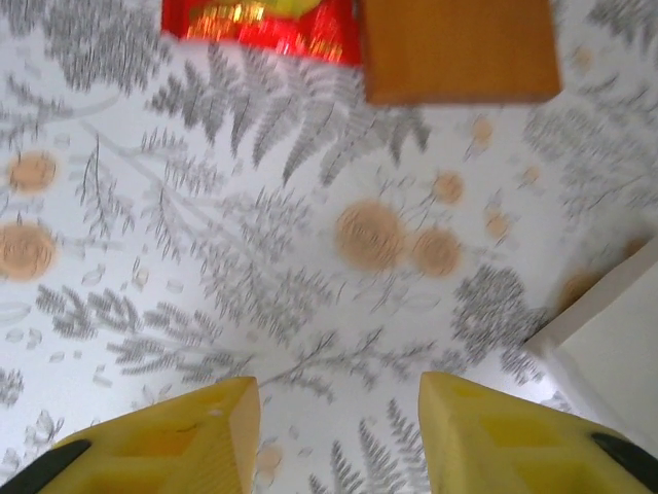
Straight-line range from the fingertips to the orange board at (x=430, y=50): 20.3 cm.
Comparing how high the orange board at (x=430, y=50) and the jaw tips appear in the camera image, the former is higher.
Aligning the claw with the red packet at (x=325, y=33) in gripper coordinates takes 0.6 cm left and 8.2 cm up.
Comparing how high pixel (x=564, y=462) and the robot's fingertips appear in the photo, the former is lower.
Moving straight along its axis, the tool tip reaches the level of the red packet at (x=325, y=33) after 17.5 cm.
